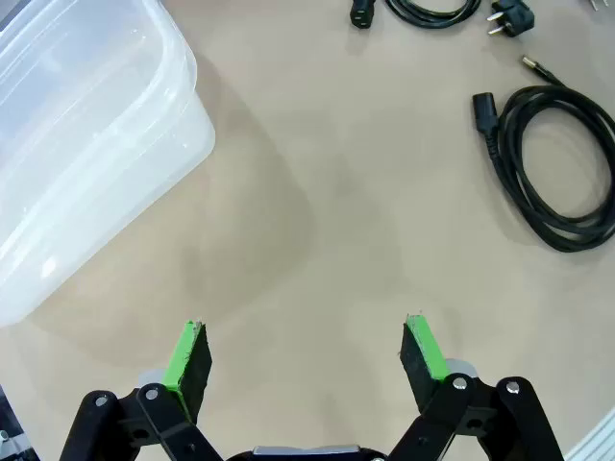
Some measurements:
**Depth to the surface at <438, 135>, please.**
24.4cm

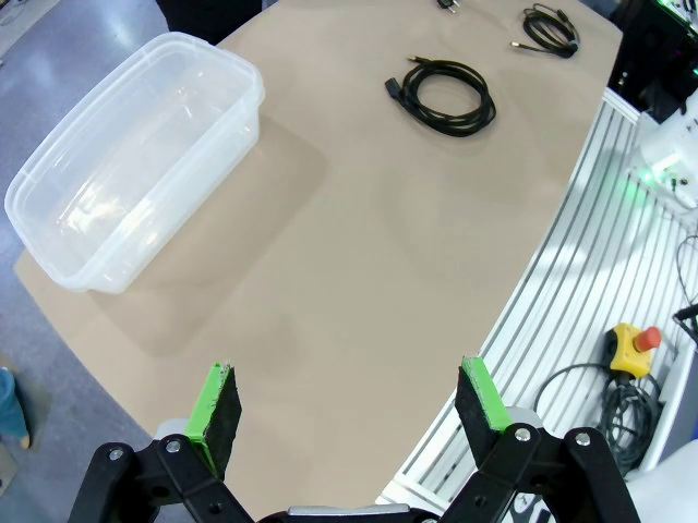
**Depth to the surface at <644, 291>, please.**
63.0cm

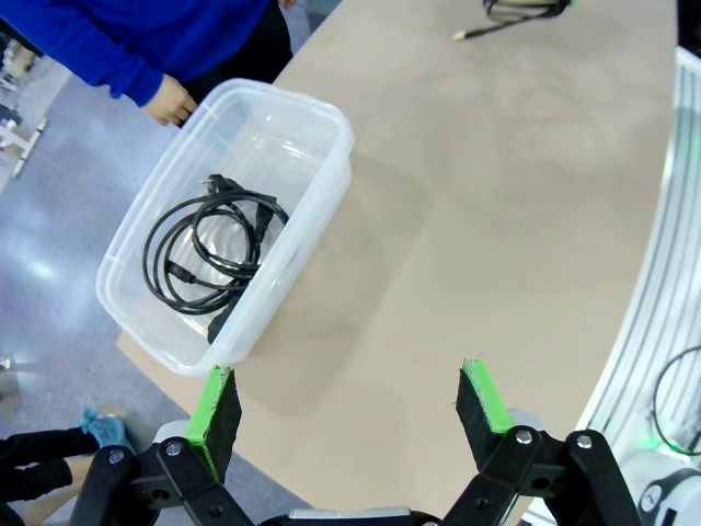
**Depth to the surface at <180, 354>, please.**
41.9cm

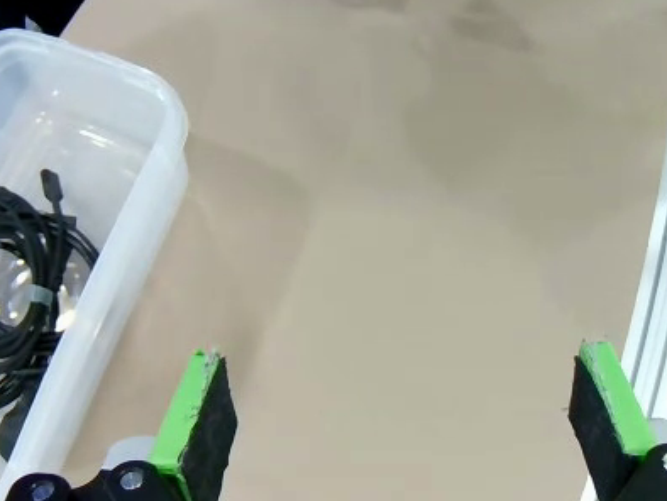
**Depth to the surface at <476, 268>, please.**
48.3cm

